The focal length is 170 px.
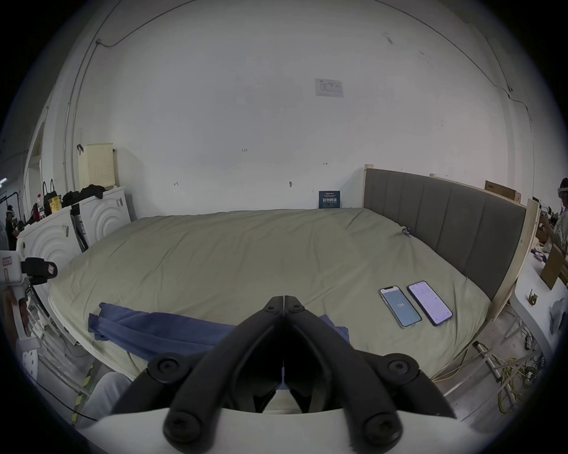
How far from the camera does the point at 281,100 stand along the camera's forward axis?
3.372 feet

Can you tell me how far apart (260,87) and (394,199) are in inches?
48.05

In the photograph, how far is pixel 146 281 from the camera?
17.46 inches

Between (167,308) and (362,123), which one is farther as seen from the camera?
(362,123)

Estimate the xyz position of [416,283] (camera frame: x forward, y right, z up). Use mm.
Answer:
(400, 414, -176)

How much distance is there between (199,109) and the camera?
101.5 cm

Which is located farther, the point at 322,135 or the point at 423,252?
the point at 322,135

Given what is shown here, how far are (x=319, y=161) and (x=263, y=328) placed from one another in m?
1.288

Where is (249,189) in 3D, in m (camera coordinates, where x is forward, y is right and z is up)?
(1.267, -0.273, 0.295)

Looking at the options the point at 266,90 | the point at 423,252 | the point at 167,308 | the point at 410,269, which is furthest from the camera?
the point at 266,90

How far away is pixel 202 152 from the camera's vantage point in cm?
114.9

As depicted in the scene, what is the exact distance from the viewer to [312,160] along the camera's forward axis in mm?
1199

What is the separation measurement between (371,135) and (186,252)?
4.894 ft

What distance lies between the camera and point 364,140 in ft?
3.729

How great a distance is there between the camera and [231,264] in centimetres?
56.6

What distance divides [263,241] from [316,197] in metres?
0.733

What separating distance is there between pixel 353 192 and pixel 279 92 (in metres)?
0.994

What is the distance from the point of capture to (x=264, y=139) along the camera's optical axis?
3.731 feet

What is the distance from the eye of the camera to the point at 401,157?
117.3 cm

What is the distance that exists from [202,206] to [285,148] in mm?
823

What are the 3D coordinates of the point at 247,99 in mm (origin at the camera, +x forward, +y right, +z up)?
(1014, -276, 968)

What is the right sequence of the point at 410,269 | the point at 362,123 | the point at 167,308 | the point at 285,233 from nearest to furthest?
the point at 167,308, the point at 410,269, the point at 285,233, the point at 362,123

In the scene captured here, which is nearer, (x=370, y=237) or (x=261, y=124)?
(x=370, y=237)
